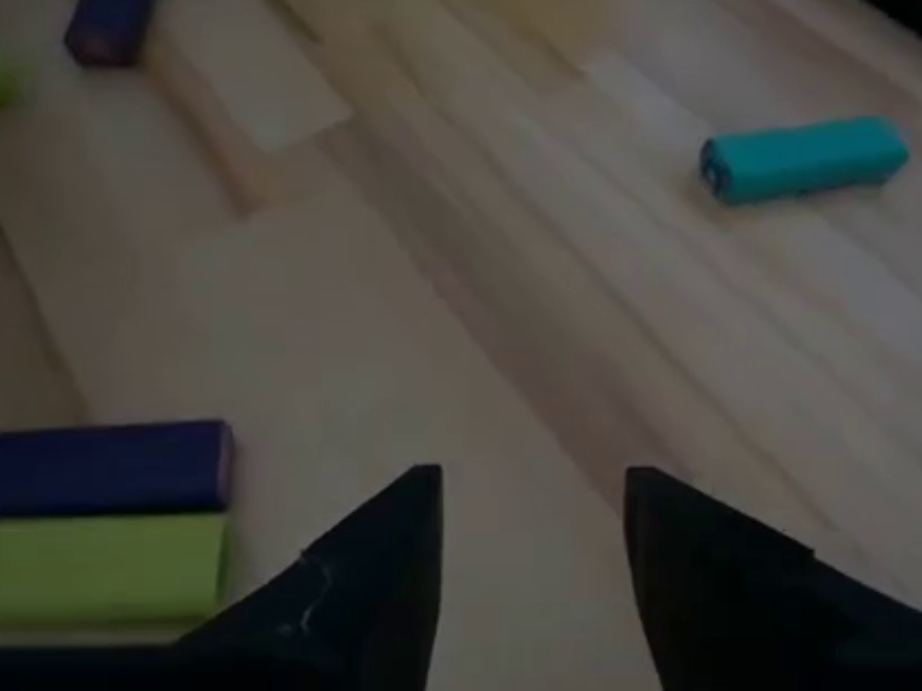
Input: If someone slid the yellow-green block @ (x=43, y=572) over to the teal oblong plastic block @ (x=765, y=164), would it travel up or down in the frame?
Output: up
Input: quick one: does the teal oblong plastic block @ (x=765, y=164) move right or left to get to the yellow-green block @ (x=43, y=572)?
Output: left
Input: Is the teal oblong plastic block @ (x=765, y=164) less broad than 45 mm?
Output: yes
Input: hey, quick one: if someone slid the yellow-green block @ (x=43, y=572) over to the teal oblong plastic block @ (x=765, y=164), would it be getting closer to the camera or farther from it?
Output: farther
